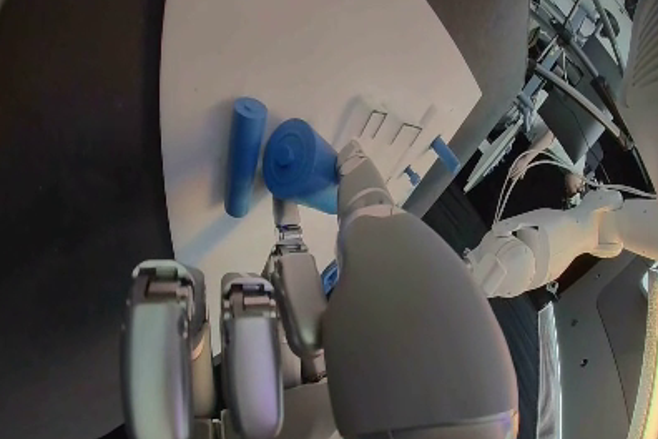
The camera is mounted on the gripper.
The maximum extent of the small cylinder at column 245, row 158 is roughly 4.9 centimeters.
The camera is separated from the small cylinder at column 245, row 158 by 9.0 centimeters.
